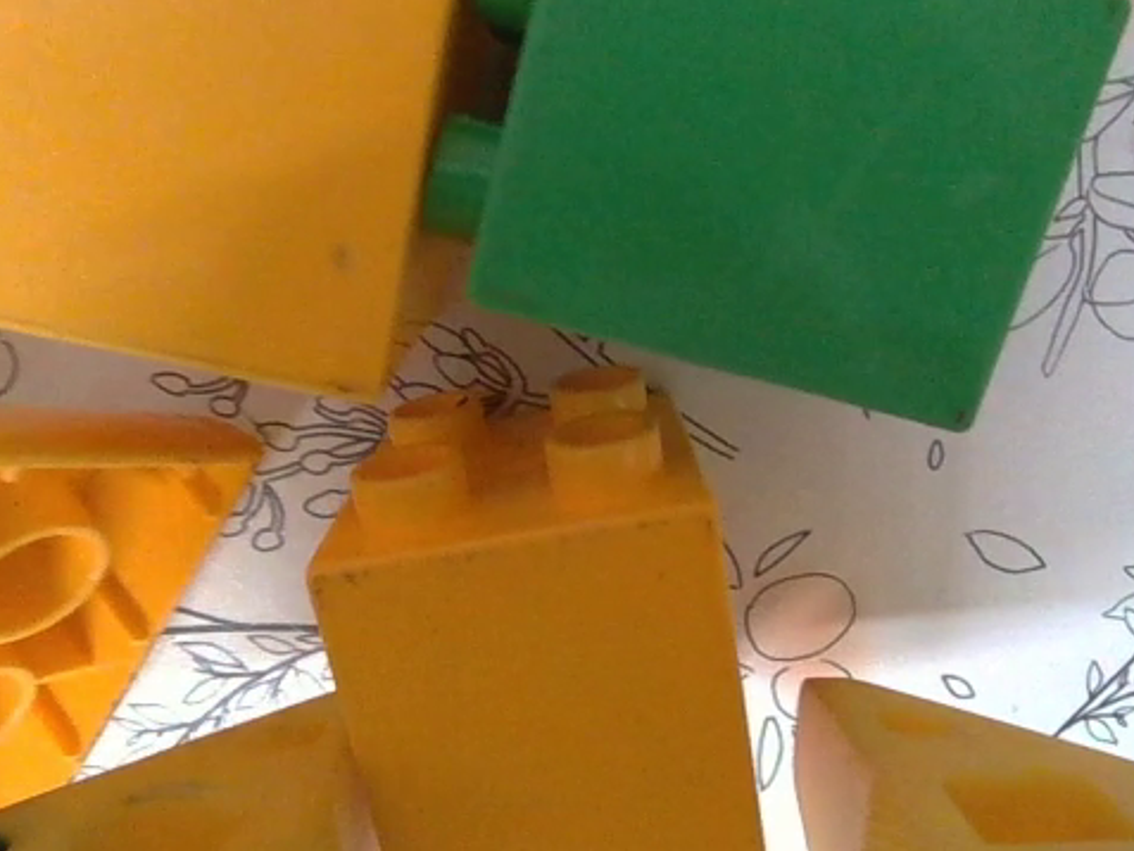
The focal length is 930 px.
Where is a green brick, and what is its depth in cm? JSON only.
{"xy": [776, 117], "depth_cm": 6.2}
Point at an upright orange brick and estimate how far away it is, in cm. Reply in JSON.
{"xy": [540, 688], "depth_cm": 7.2}
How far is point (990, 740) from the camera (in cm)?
7.5
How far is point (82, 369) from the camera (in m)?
0.097
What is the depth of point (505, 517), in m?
0.072
